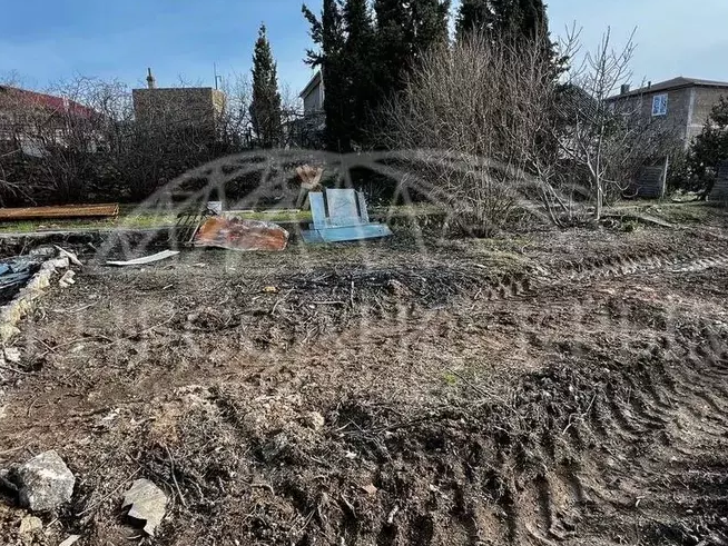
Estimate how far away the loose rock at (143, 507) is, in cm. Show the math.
Edges: (124, 493), (161, 524)
Real size ~ 23.6 cm
Size in the image = sqrt((161 - 124)**2 + (524 - 493)**2) = 48 px
Focal length ~ 510 px
Depth = focal length * real size / size in the image = 510 * 23.6 / 48 = 250.8 cm
